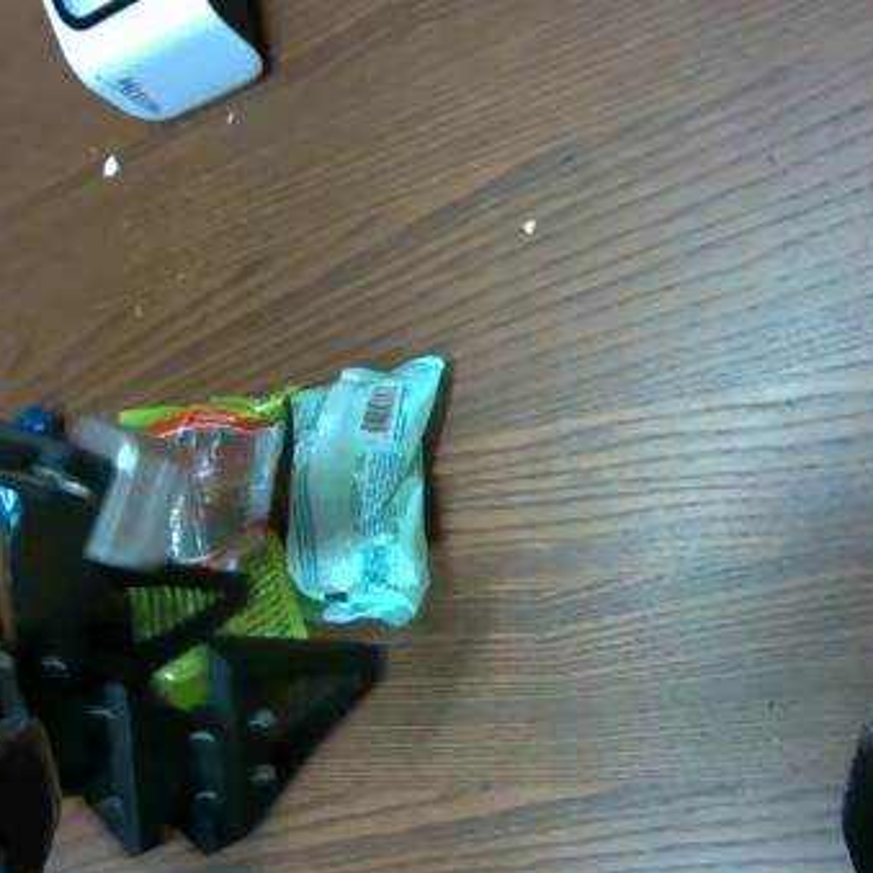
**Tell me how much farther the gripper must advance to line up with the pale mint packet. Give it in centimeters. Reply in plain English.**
Approx. 25.4 centimetres.

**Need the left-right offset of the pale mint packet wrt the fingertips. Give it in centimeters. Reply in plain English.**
Estimate: 4.1 centimetres to the left.

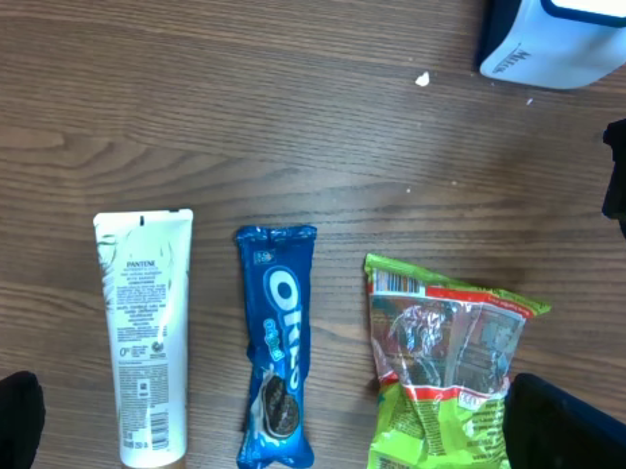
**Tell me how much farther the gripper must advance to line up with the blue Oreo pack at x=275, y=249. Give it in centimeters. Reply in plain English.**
Approx. 22.2 centimetres.

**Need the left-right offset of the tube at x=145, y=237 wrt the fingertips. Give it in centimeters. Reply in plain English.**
Estimate: 9.5 centimetres to the left.

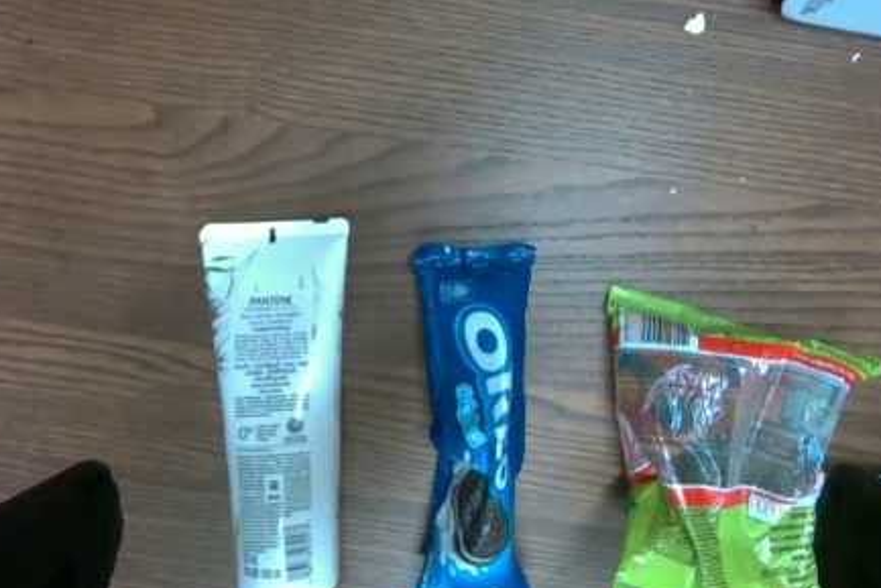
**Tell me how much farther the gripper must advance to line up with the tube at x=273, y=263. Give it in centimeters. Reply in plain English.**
Approx. 23.6 centimetres.

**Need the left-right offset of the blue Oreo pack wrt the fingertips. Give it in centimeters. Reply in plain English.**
Estimate: 0.7 centimetres to the right.

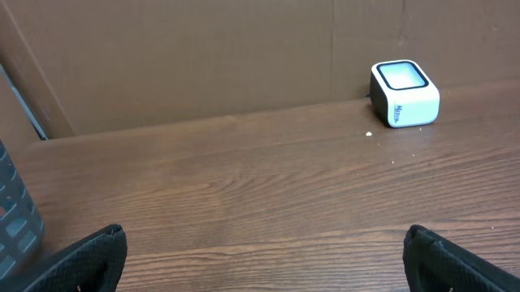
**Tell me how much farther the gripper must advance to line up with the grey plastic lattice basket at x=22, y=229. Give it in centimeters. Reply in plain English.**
Approx. 13.6 centimetres.

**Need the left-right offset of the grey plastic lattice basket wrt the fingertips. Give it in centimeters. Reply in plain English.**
Estimate: 24.9 centimetres to the left.

